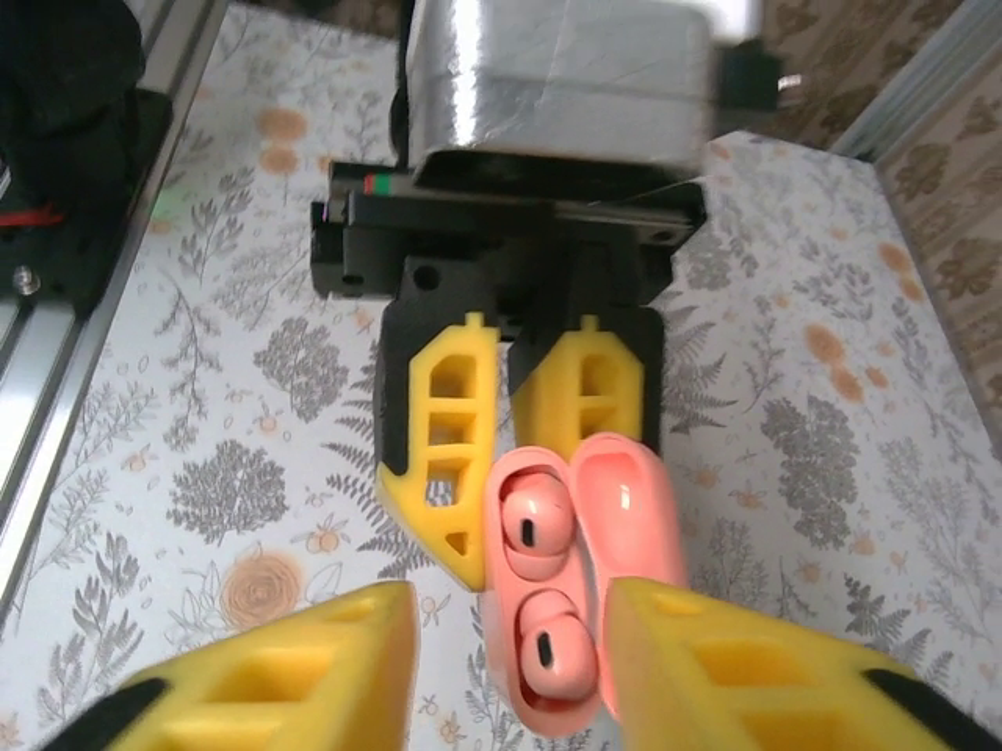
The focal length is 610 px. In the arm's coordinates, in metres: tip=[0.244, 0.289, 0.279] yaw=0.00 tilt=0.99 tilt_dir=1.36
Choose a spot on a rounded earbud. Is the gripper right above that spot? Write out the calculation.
Rounded earbud: at (558, 661)
Going straight down, the gripper lands at: (356, 690)
Gap right in the picture ≈ 0.019 m
Gap up in the picture ≈ -0.005 m (as if seen from straight overhead; perspective puts the point's pixel above the landing spot)
Picture right, in the arm's axes = (cos(yaw), sin(yaw)) = (cos(0.00), sin(0.00)) = (1.000, 0.000)
Picture up, in the arm's axes = (-sin(yaw), cos(yaw)) = (0.000, 1.000)
Move = gap right × picture right + gap up × picture up = 0.019 × (1.000, 0.000) + (-0.005) × (0.000, 1.000) = (0.019, -0.005) m
New position = tip + move = (0.244, 0.289) + (0.019, -0.005) = (0.263, 0.284) m
Distance to move = √(0.019² + (-0.005)²) = 0.01965 m
Lined up (within 0.02 m)? 0.01965 < 0.02, so yes
